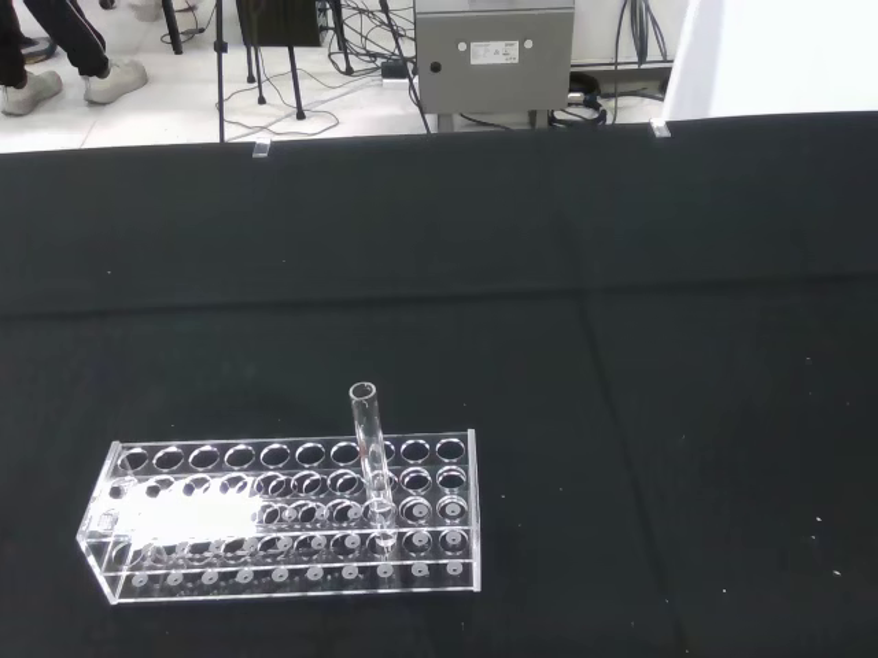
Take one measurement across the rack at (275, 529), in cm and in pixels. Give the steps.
True span ~ 10.4 cm
Opposite edges: (275, 439), (280, 595)
Span in the image = sqrt((280 - 275)**2 + (595 - 439)**2) = 156 px
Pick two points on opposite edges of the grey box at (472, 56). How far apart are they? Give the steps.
True span ~ 37.9 cm
Opposite edges: (417, 56), (570, 56)
Span in the image = 570 - 417 = 153 px
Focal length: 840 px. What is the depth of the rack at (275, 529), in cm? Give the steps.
Depth = focal length * true span / span in the image = 840 * 10.4 / 156 = 56.0 cm
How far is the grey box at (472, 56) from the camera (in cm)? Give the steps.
Depth = focal length * true span / span in the image = 840 * 37.9 / 153 = 208.1 cm
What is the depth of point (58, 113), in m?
2.572
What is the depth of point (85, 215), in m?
0.929
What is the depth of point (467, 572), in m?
0.572
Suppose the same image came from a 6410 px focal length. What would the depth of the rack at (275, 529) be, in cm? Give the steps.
Depth = focal length * true span / span in the image = 6410 * 10.4 / 156 = 427.3 cm
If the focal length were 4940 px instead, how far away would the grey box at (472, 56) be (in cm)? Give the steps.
Depth = focal length * true span / span in the image = 4940 * 37.9 / 153 = 1223.7 cm
